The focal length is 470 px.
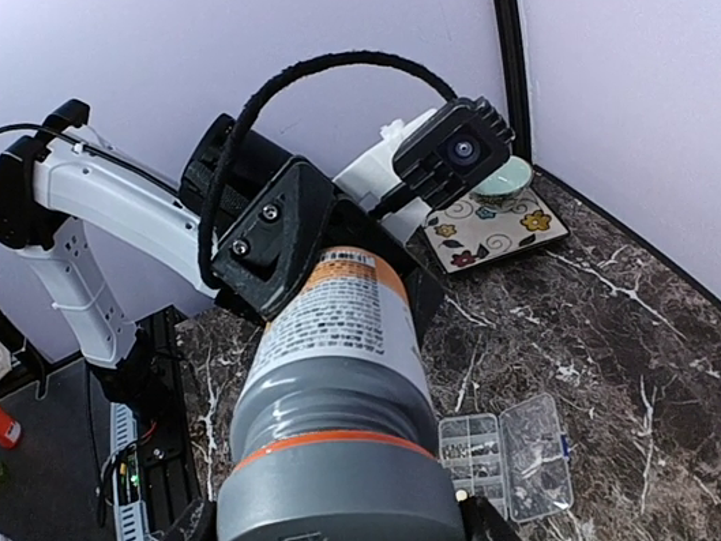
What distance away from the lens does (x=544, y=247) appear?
671 mm

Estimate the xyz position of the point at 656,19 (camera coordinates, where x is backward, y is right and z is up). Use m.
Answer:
(-0.447, 0.371, 0.314)

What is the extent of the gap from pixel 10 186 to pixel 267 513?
372 mm

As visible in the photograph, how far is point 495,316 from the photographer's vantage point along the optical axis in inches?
23.60

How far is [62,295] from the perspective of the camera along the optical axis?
0.42 meters

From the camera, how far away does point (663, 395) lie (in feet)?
1.47

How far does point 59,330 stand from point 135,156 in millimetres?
358

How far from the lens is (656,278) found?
22.51 inches

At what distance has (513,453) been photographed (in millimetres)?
456

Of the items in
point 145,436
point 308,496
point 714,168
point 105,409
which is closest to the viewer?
point 308,496

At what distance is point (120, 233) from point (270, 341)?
0.27 m

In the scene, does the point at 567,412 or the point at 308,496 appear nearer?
the point at 308,496

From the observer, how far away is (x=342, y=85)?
0.69 meters

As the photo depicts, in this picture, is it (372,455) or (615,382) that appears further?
(615,382)

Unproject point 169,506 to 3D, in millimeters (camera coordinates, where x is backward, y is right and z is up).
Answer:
(-491, -233, -290)

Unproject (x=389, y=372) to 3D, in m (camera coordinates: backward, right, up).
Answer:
(-0.102, 0.006, -0.023)

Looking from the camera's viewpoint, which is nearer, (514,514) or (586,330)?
(514,514)

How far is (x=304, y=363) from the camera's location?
0.10 m

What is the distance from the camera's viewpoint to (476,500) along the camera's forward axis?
0.289 ft

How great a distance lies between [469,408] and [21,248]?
19.68 inches

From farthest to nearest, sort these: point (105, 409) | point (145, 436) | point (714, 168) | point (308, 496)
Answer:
1. point (105, 409)
2. point (145, 436)
3. point (714, 168)
4. point (308, 496)

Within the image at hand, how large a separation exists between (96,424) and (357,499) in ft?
2.31

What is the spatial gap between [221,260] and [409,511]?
0.529ft
